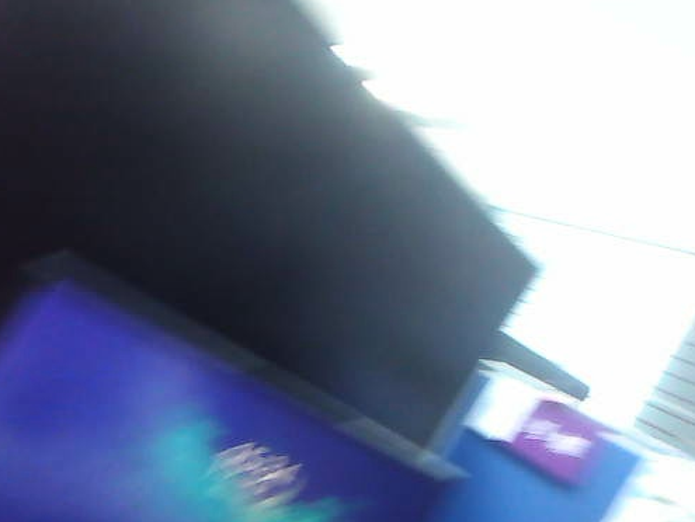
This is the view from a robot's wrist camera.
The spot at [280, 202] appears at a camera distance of 51.3 centimeters.
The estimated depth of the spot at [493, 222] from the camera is 65.9 centimeters.
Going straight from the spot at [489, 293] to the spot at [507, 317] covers 4.8 centimeters.
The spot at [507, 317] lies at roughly 71.4 centimeters from the camera.
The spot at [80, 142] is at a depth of 41.8 centimeters.
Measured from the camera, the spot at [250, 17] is 46.2 centimeters away.
